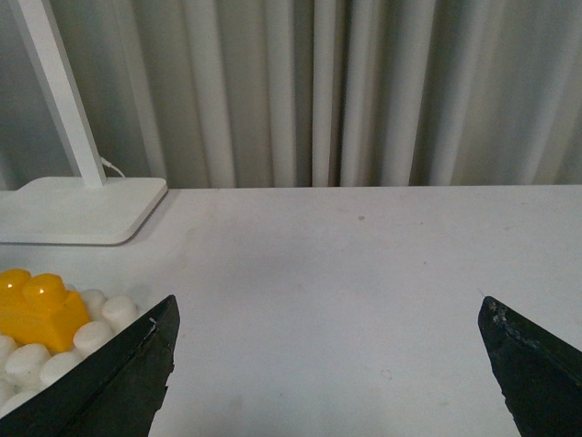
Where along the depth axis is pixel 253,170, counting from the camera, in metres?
Approximately 0.623m
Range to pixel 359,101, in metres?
Approximately 0.521m
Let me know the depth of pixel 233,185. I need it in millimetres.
Approximately 620mm
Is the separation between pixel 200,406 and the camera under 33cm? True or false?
True
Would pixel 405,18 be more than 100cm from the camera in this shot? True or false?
False
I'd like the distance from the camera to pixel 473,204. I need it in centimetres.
Approximately 52.4cm
